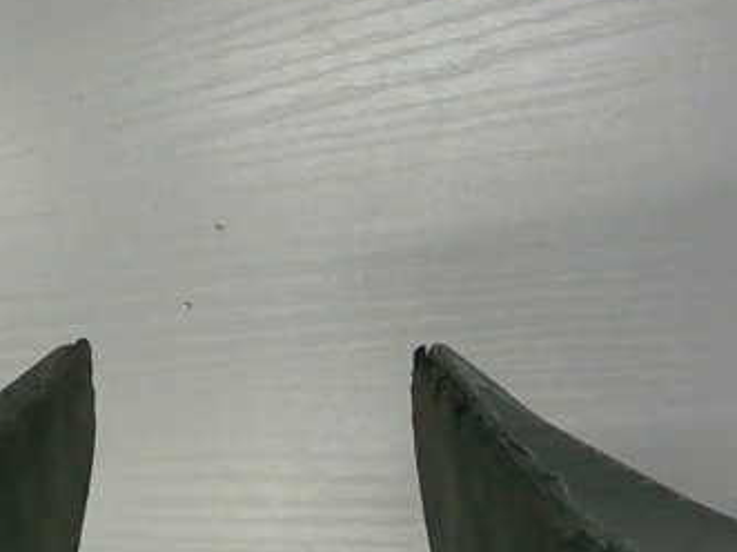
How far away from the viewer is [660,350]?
20.0 centimetres

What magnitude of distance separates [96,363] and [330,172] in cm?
7.8

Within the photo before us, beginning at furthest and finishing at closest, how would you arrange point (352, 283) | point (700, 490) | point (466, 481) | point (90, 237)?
1. point (90, 237)
2. point (352, 283)
3. point (700, 490)
4. point (466, 481)

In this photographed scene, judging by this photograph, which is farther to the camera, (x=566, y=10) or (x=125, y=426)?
(x=125, y=426)

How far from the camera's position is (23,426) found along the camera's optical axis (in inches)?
4.03

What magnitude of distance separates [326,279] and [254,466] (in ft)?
0.156

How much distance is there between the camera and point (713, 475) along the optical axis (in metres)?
0.197

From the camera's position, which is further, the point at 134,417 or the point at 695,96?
the point at 134,417

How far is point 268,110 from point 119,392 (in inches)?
3.15

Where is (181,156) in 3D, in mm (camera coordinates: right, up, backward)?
(-47, 30, -234)

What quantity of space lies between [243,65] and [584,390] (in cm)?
10.8

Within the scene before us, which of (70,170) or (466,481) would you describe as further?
(70,170)

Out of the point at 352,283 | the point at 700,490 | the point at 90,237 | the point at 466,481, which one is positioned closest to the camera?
the point at 466,481

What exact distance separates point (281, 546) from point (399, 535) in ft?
0.095

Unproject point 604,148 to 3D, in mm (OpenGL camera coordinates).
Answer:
(48, 26, -204)

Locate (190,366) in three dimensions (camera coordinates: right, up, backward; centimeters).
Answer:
(-4.4, -2.2, -23.3)

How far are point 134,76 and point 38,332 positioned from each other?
0.072m

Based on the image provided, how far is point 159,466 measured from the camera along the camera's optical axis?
23.5 centimetres

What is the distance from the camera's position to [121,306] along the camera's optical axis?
0.784ft

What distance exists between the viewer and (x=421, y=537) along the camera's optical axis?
214 mm

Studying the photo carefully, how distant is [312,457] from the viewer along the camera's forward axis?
22.2 cm

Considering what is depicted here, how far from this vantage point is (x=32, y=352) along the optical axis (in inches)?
9.72

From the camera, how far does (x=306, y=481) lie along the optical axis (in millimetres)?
223
